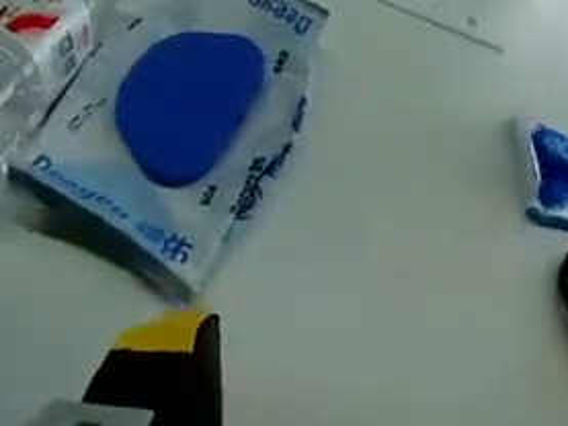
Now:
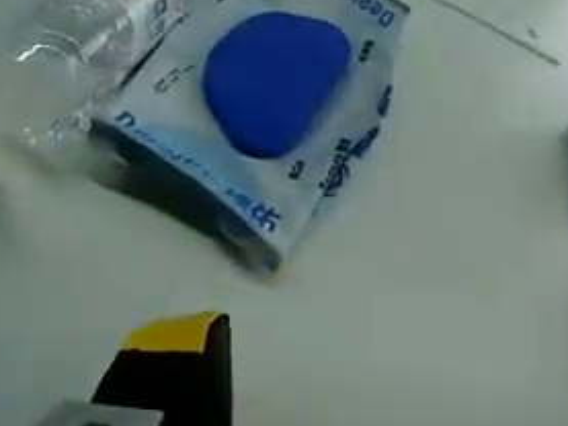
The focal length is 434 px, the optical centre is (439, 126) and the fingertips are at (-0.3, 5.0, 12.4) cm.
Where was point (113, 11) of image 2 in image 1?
[19, 58]
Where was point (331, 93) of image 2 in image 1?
[245, 110]
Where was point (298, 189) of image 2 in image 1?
[209, 215]
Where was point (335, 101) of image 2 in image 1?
[249, 118]
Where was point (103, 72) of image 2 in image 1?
[17, 118]
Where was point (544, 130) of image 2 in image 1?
[487, 122]
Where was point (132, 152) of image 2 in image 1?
[47, 196]
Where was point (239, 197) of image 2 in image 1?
[150, 230]
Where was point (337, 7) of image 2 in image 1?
[250, 19]
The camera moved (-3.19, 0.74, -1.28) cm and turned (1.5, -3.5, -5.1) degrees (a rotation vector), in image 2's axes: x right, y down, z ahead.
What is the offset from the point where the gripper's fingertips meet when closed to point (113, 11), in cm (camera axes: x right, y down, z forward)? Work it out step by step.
Match in image 1: (19, 58)
Lens distortion: too large to triangulate
Depth ≈ 14.8 cm
Right of the camera ≈ -14.5 cm
Down from the camera ≈ -5.1 cm
Offset = (right, down, depth) − fingertips = (-14.5, -5.1, 14.8) − (-0.3, 5.0, 12.4) = (-14.2, -10.1, 2.4) cm
Between the fingers? no
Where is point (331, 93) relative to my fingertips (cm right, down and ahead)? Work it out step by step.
Match in image 1: (245, 110)
Lens distortion: too large to triangulate
Depth ≈ 24.4 cm
Right of the camera = (x − centre x) × depth / focal length = (331 − 439) × 24.4 / 434 = -6.1 cm
Down from the camera = (y − centre y) × depth / focal length = (93 − 126) × 24.4 / 434 = -1.9 cm
Offset = (right, down, depth) − fingertips = (-6.1, -1.9, 24.4) − (-0.3, 5.0, 12.4) = (-5.8, -6.9, 12.0) cm
Between the fingers? no
